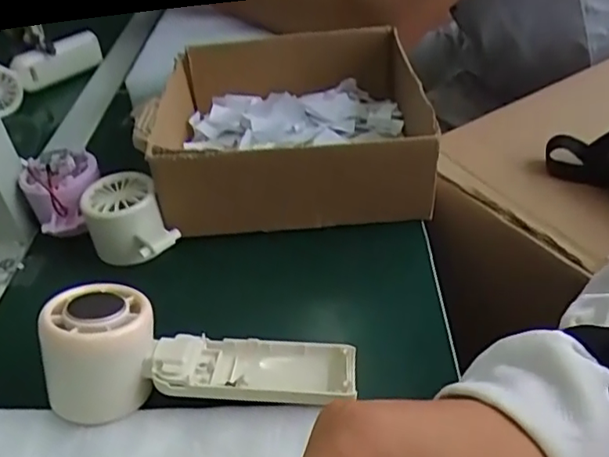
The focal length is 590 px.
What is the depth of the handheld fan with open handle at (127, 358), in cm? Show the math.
Endpoints: (44, 374), (355, 348)
Physical span ≈ 17.1 cm
Span in the image = √((355 − 44)² + (374 − 348)²) = 312 px
Depth = focal length × physical span / span in the image = 590 × 17.1 / 312 = 32.3 cm
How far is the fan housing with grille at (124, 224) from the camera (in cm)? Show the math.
Endpoints: (103, 176), (147, 261)
Physical span ≈ 6.9 cm
Span in the image = √((147 − 103)² + (261 − 176)²) = 96 px
Depth = focal length × physical span / span in the image = 590 × 6.9 / 96 = 42.4 cm
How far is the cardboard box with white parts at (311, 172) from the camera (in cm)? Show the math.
Endpoints: (145, 150), (439, 128)
Physical span ≈ 24.4 cm
Span in the image = √((439 − 145)² + (150 − 128)²) = 295 px
Depth = focal length × physical span / span in the image = 590 × 24.4 / 295 = 48.8 cm
